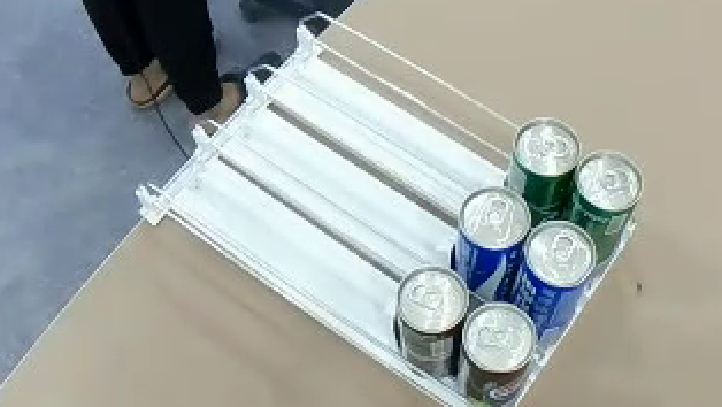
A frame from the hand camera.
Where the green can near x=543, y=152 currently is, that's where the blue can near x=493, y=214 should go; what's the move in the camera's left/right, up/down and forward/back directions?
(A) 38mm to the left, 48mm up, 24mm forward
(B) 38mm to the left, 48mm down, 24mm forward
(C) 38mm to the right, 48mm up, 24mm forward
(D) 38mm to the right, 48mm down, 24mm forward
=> C
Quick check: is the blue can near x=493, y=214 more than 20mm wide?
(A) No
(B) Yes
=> B
